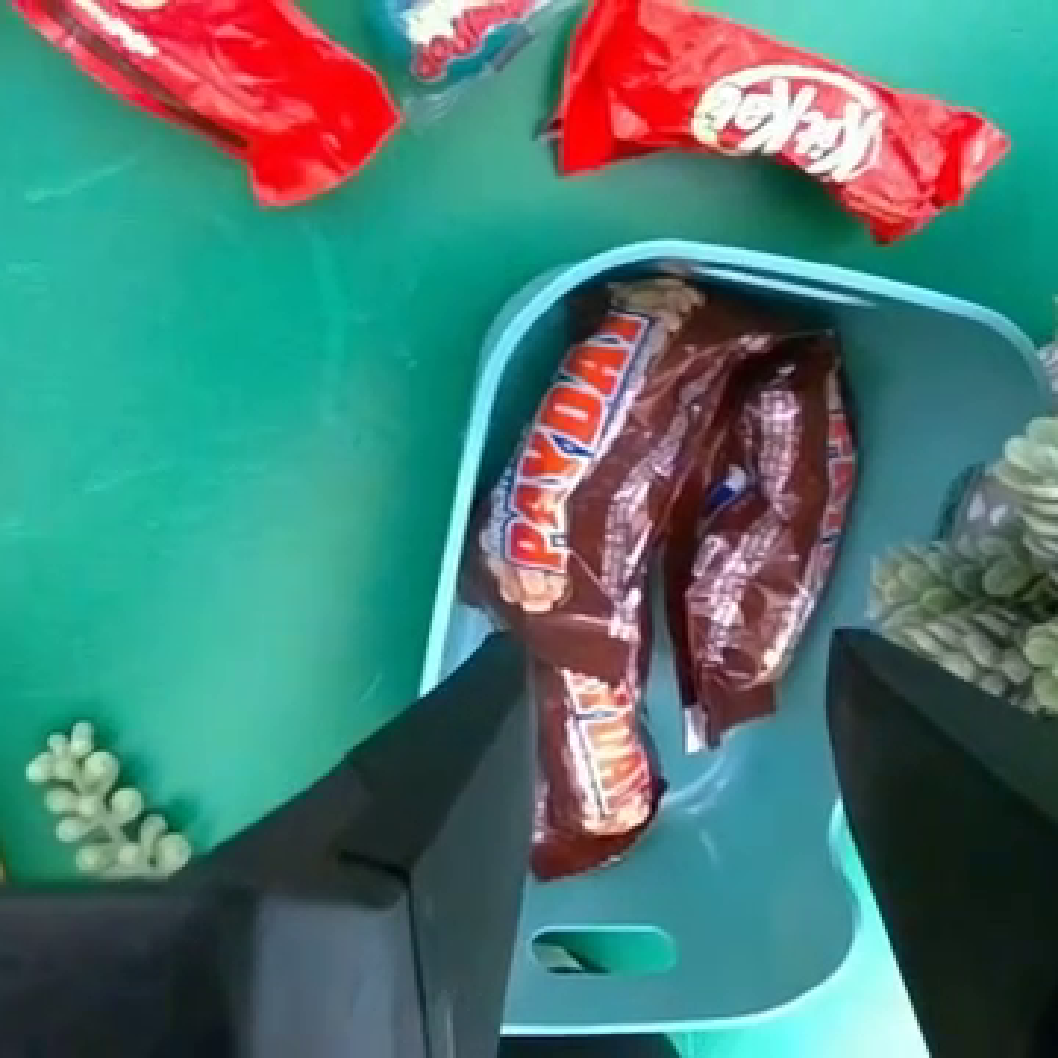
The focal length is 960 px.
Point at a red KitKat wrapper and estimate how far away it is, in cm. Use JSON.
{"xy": [683, 83], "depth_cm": 17.0}
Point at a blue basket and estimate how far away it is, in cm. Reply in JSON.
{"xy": [727, 886], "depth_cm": 23.0}
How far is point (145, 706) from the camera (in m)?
0.21
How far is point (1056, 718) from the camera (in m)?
0.15
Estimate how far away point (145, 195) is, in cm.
17.5
